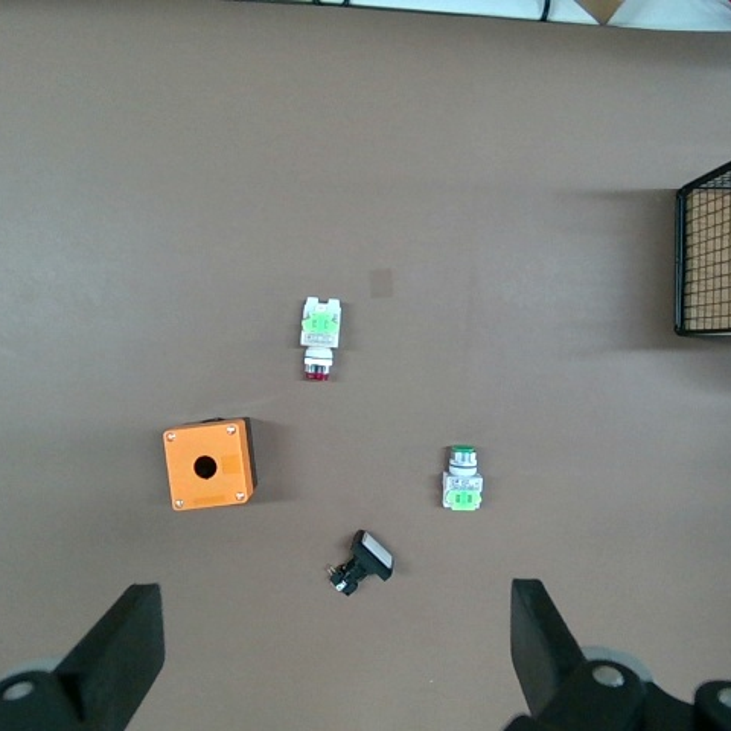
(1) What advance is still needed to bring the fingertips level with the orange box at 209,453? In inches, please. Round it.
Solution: 15
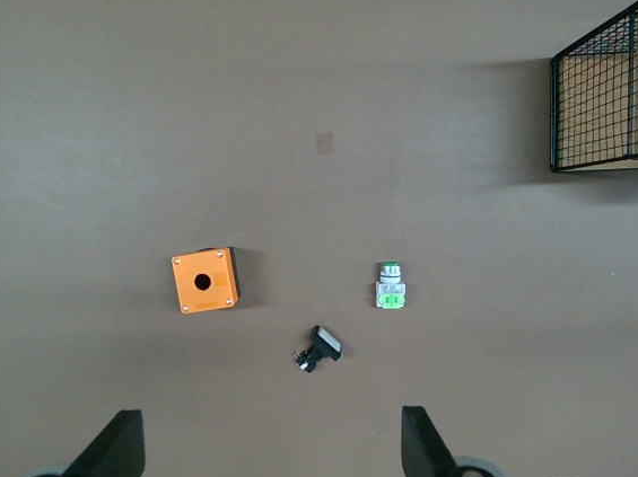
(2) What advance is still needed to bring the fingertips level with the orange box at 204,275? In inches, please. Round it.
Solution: 16
